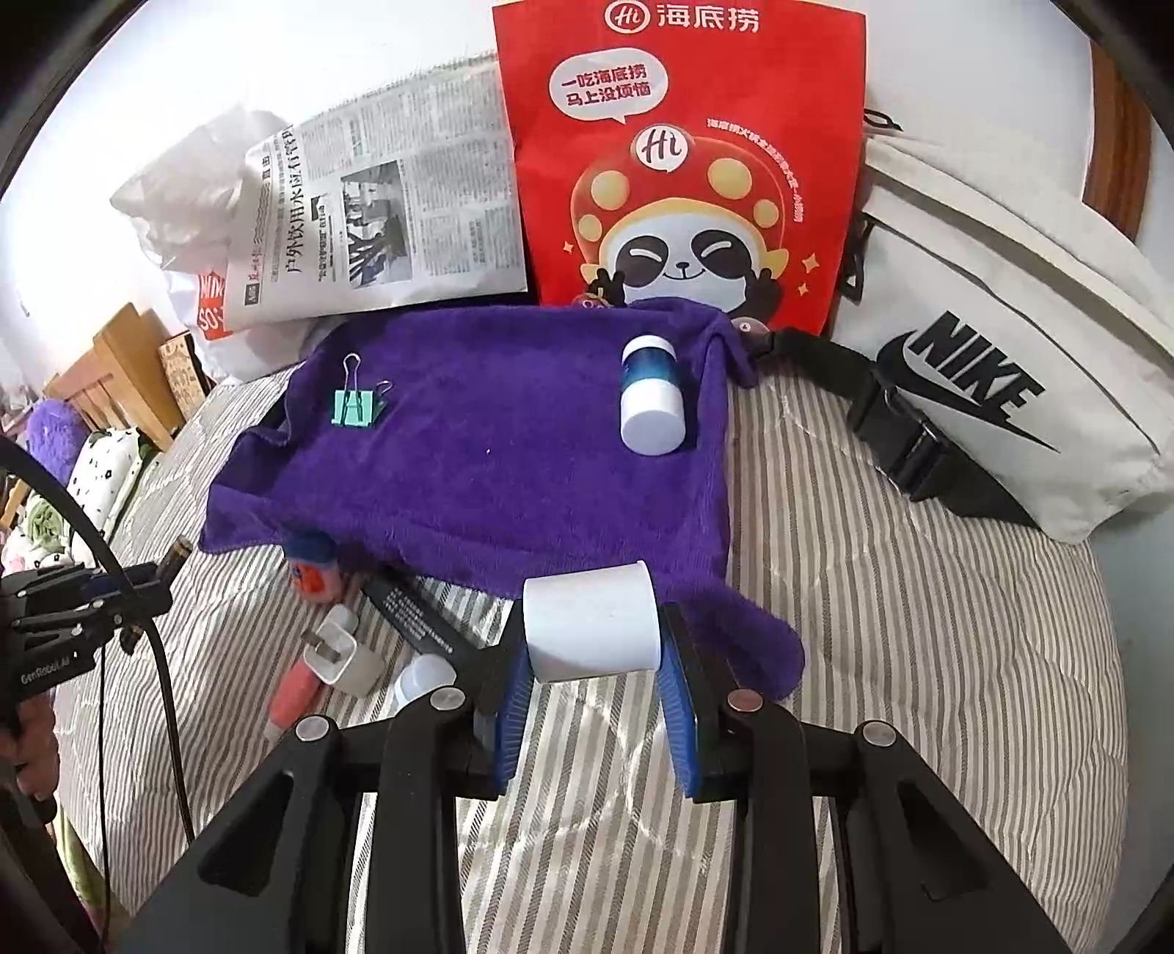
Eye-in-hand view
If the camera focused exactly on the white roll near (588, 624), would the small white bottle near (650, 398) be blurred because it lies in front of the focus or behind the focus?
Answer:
Behind the focus
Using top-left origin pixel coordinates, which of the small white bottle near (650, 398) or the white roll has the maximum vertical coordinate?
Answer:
The white roll
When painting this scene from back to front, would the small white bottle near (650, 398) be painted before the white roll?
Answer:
Yes
